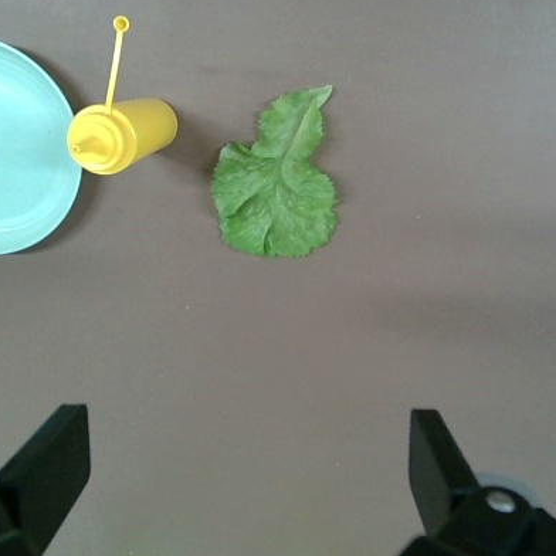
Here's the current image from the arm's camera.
From the wrist cam's viewpoint, getting the tool on the leaf means going up.
In camera coordinates, the leaf has a depth of 513 mm.
